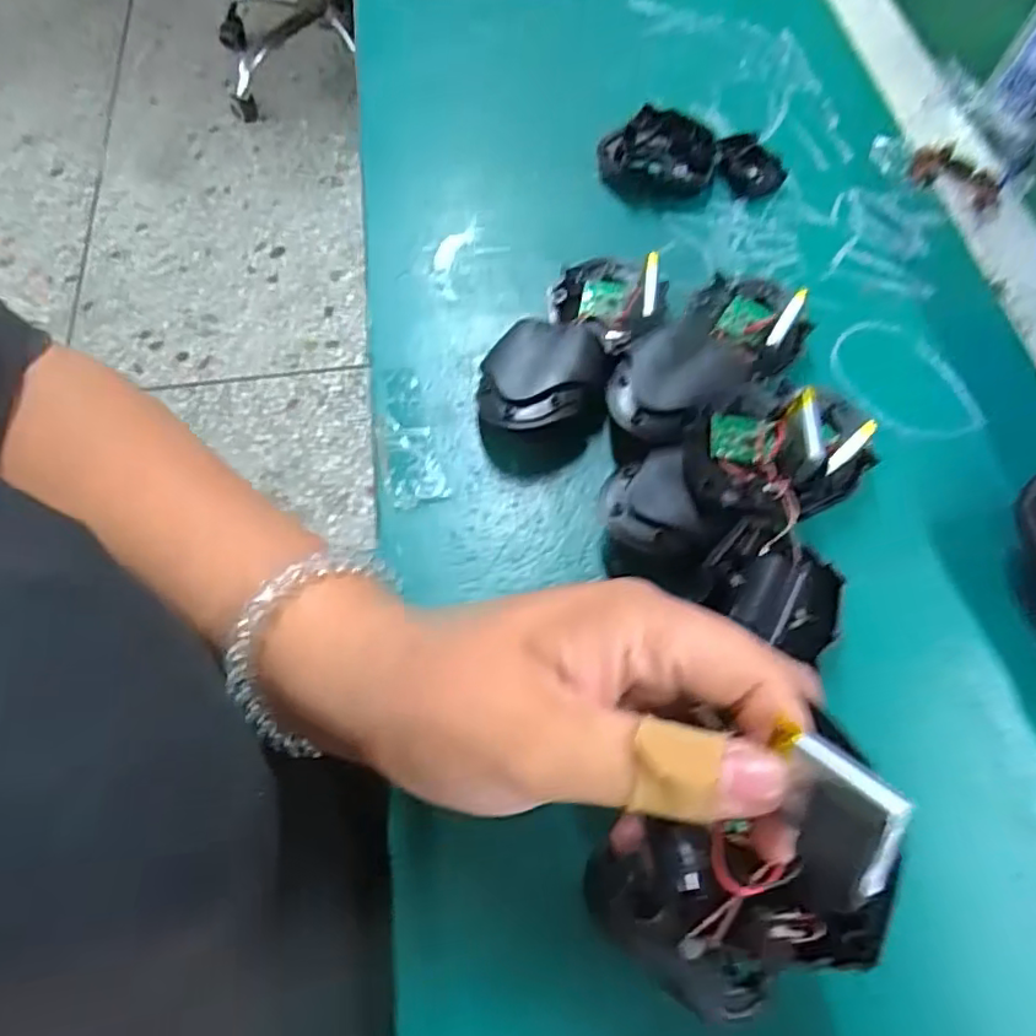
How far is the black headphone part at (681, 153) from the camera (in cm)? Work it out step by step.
Edges: (596, 159), (780, 159)
Physical span ≈ 9.8 cm
Span in the image = 780 - 596 = 184 px
Focal length ≈ 710 px
Distance from the camera = focal length × physical span / span in the image = 710 × 9.8 / 184 = 37.8 cm
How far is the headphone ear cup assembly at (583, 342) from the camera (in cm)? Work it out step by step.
Edges: (657, 252), (488, 426)
Physical span ≈ 10.8 cm
Span in the image = √((657 - 488)² + (426 - 252)²) = 243 px
Distance from the camera = focal length × physical span / span in the image = 710 × 10.8 / 243 = 31.6 cm
